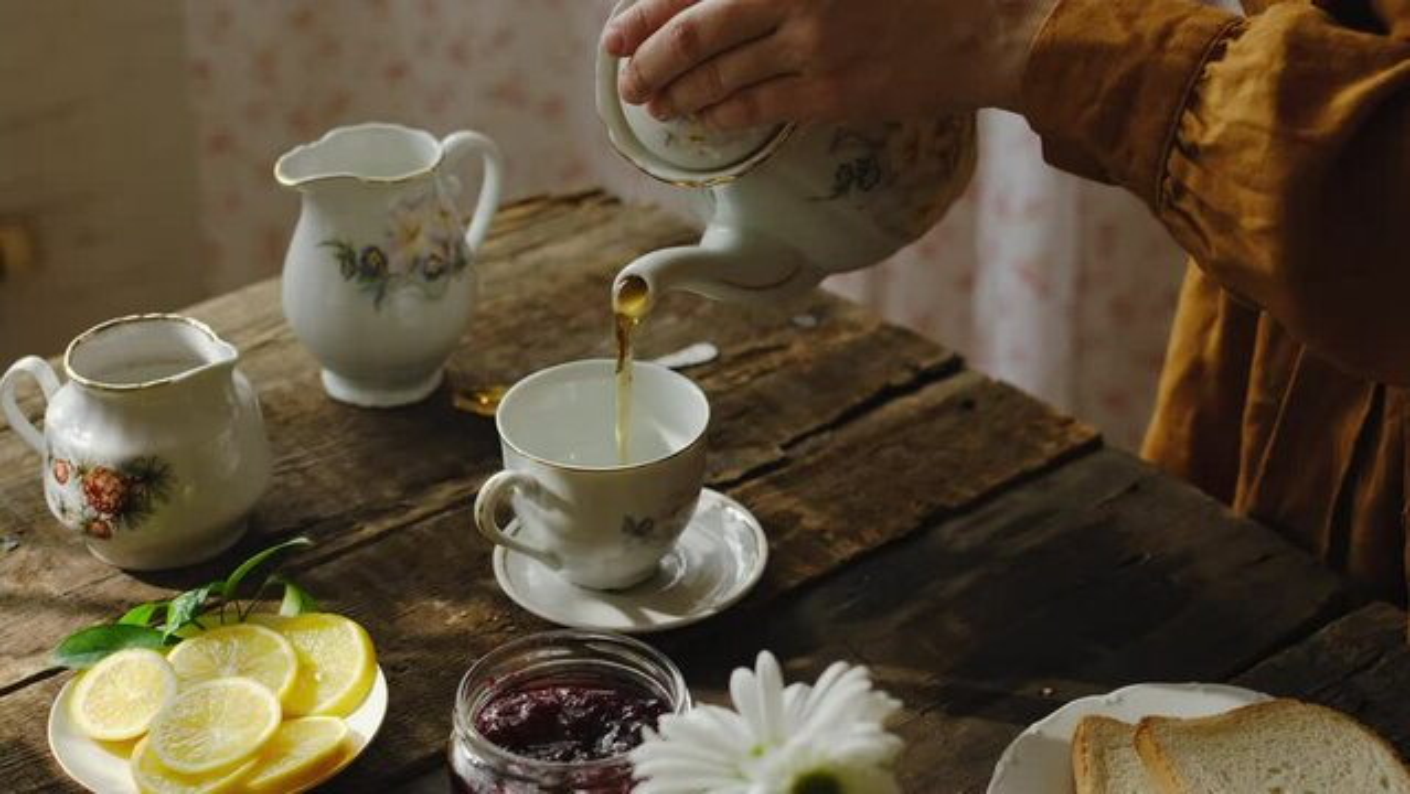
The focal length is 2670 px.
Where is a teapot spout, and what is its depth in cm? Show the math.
Location: (718, 272)
Edge pixels: (614, 281), (810, 265)
Size in the image = √((810 - 614)² + (281 - 265)²) = 197 px
Real size ≈ 9.5 cm
Depth = focal length · real size / size in the image = 2670 · 9.5 / 197 = 128.8 cm
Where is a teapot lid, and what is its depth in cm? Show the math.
Location: (680, 140)
Edge pixels: (599, 111), (757, 164)
Size in the image = √((757 - 599)² + (164 - 111)²) = 167 px
Real size ≈ 7.9 cm
Depth = focal length · real size / size in the image = 2670 · 7.9 / 167 = 126.3 cm
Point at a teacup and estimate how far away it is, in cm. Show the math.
Location: (592, 473)
Edge pixels: (517, 552), (687, 378)
Size in the image = √((687 - 517)² + (552 - 378)²) = 243 px
Real size ≈ 11.7 cm
Depth = focal length · real size / size in the image = 2670 · 11.7 / 243 = 128.6 cm
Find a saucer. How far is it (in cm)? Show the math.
Location: (671, 585)
Edge pixels: (519, 605), (766, 552)
Size in the image = √((766 - 519)² + (605 - 552)²) = 253 px
Real size ≈ 12.3 cm
Depth = focal length · real size / size in the image = 2670 · 12.3 / 253 = 129.8 cm
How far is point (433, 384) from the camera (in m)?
1.48
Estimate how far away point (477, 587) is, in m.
1.29
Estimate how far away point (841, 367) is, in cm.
150.0
